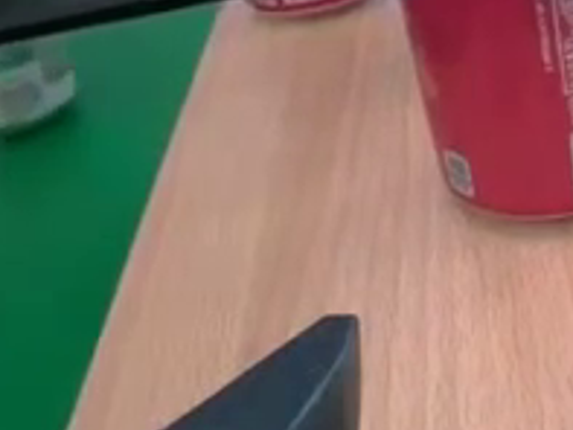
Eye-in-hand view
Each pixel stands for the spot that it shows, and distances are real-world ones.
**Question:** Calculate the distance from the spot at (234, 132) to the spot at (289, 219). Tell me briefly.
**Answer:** Just about 6.4 centimetres.

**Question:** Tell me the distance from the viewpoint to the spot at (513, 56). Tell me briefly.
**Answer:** Roughly 22.7 centimetres.

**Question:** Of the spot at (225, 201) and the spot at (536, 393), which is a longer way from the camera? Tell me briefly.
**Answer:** Looks like the spot at (225, 201).

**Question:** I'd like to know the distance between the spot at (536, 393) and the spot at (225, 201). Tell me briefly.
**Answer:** ~13.2 centimetres

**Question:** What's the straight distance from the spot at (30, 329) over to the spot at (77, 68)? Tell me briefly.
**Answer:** Around 21.8 centimetres, point to point.

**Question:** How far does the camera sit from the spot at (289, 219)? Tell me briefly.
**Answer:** Somewhere near 28.8 centimetres.

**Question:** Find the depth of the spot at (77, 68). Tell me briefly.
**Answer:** Depth: 54.3 centimetres.

